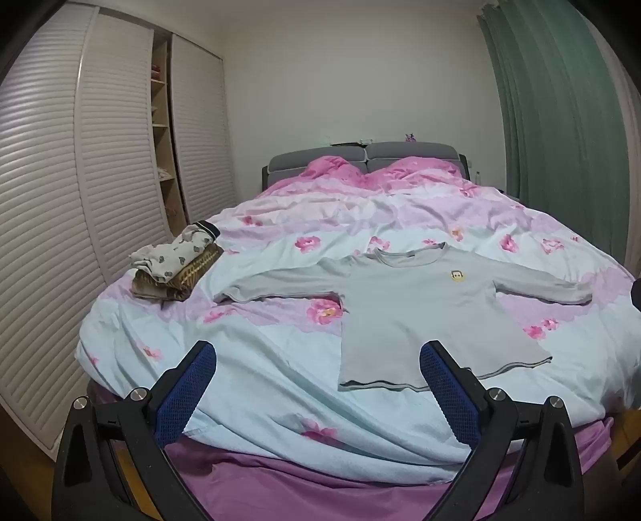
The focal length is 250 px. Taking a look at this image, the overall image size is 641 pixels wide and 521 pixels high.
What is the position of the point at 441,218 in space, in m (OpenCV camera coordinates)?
(0.351, -0.154, 0.625)

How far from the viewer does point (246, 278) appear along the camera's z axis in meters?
0.553

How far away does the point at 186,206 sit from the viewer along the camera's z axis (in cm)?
168.6

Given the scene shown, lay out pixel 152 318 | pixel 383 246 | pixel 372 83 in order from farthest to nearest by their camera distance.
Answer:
pixel 372 83 > pixel 383 246 > pixel 152 318

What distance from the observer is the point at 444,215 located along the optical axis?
2.044 ft

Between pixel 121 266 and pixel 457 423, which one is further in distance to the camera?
pixel 121 266

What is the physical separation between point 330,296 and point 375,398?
249 millimetres

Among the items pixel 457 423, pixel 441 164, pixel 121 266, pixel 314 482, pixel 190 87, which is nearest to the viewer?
pixel 457 423

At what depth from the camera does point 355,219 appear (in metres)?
0.780

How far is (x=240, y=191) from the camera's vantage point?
2505 mm

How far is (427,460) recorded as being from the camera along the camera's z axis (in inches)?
6.90

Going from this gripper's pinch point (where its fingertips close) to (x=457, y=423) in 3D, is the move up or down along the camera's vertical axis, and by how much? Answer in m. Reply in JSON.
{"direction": "down", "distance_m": 0.020}

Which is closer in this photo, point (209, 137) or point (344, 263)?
point (344, 263)

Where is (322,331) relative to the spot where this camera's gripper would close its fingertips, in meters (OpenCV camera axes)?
(0.008, 0.058, 0.253)

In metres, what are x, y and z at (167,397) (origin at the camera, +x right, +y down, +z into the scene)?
(-0.051, 0.043, 0.065)

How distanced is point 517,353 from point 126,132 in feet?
6.189

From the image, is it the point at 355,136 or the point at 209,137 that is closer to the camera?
the point at 209,137

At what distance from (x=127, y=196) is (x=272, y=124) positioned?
5.429ft

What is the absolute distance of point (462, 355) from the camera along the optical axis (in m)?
0.281

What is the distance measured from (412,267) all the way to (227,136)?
8.279ft

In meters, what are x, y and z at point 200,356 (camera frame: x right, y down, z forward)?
(-0.050, 0.036, 0.093)

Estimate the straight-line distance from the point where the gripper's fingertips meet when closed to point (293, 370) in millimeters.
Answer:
171

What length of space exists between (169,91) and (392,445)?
2276 millimetres

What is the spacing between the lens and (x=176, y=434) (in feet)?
0.208

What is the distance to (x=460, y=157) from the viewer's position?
183.4cm

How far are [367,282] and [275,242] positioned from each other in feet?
1.023

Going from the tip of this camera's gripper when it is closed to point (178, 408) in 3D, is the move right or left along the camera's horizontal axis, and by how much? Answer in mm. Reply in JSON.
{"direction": "left", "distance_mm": 50}
